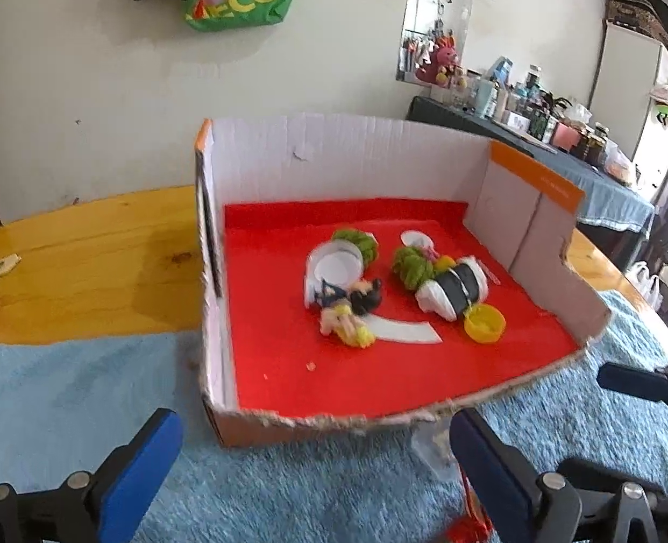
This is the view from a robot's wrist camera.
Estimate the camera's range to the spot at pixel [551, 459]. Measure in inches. 5.8 in
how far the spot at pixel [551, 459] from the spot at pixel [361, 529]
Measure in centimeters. 12.9 cm
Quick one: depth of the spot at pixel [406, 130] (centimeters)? 28.7 cm
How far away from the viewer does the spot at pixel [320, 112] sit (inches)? 46.8 in
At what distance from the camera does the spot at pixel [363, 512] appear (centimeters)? 12.5 cm
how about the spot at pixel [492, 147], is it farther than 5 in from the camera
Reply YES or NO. YES
